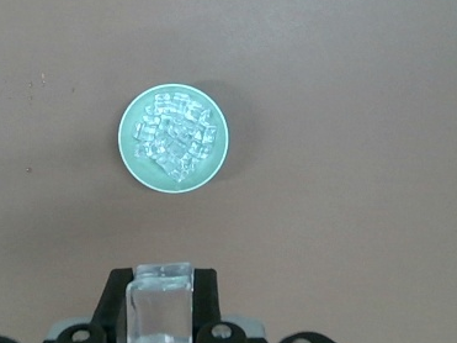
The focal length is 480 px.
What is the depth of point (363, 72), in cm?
61.5
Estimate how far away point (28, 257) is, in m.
0.656
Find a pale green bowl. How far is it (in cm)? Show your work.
Position in the image: (173, 137)
Edge pixels: (118, 138), (228, 138)
Apparent span = 228 - 118 = 110 px
True span ≈ 13.6 cm
Distance = focal length · true span / apparent span = 480 · 13.6 / 110 = 59.3 cm
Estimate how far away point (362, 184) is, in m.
0.631
